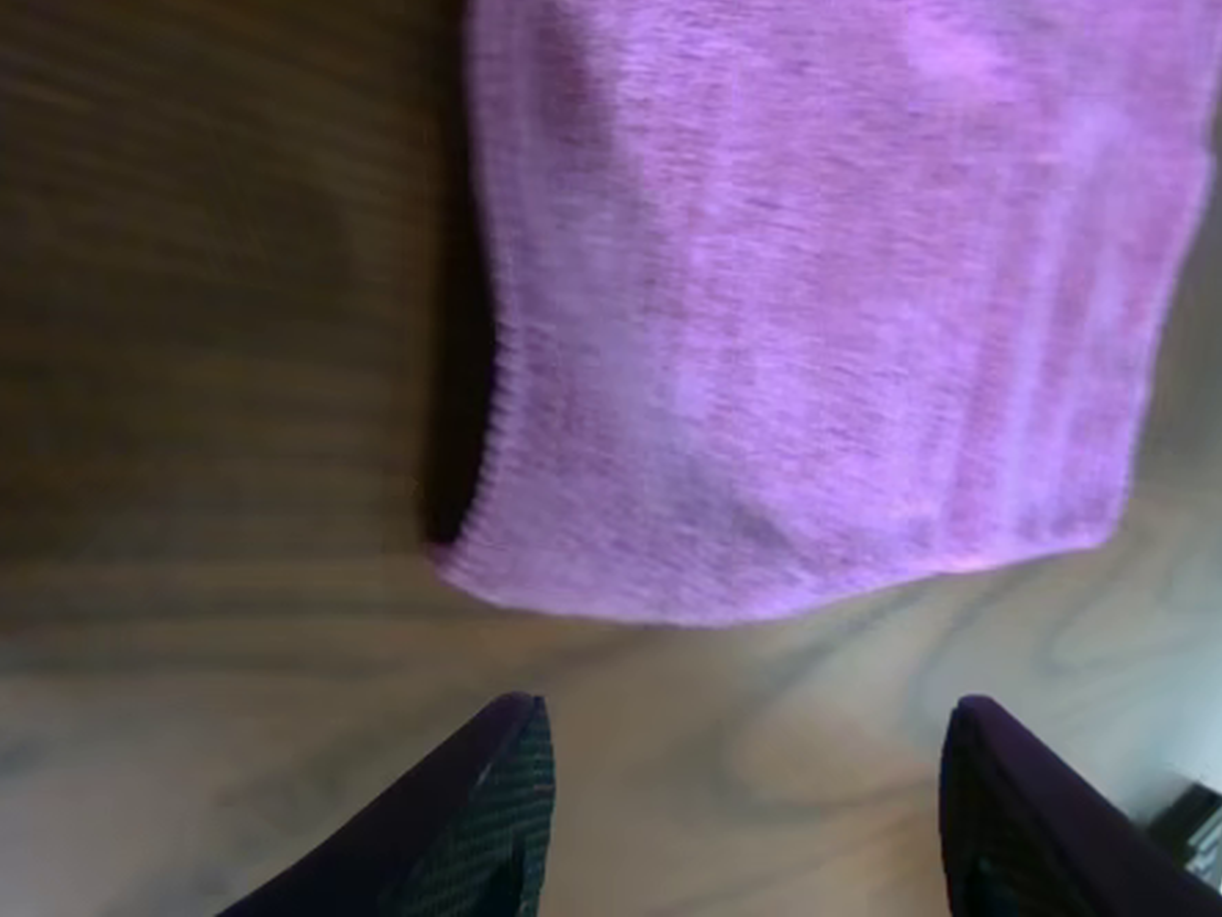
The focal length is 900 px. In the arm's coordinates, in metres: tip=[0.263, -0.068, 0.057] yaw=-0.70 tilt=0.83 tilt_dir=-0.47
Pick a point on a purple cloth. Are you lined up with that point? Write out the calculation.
Purple cloth: pixel (846, 130)
Going straight down, the gripper lands at: (399, 539)
Gap right in the picture ≈ 0.106 m
Gap up in the picture ≈ 0.065 m
Picture right, in the arm's axes = (cos(yaw), sin(yaw)) = (cos(-0.70), sin(-0.70)) = (0.765, -0.644)
Picture up, in the arm's axes = (-sin(yaw), cos(yaw)) = (0.644, 0.765)
Move = gap right × picture right + gap up × picture up = 0.106 × (0.765, -0.644) + 0.065 × (0.644, 0.765) = (0.123, -0.019) m
Goal = tip + move = (0.263, -0.068) + (0.123, -0.019) = (0.386, -0.087) m
Length of the move = √(0.123² + (-0.019)²) = 0.124 m
Lined up (within 0.02 m)? 0.124 ≥ 0.02, so no
